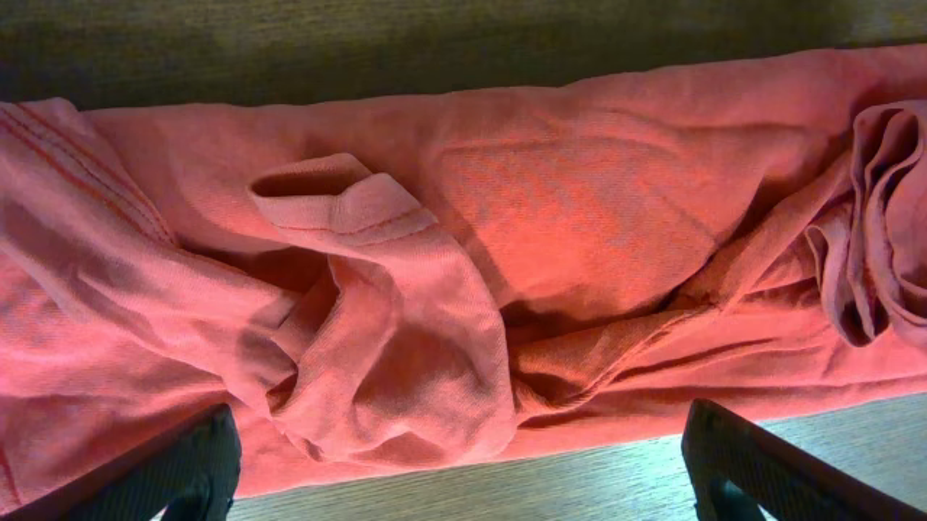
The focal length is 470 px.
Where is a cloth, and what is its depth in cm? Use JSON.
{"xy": [458, 275], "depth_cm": 13.7}
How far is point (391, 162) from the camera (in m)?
0.13
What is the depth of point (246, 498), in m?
0.19
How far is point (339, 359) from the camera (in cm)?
13.9
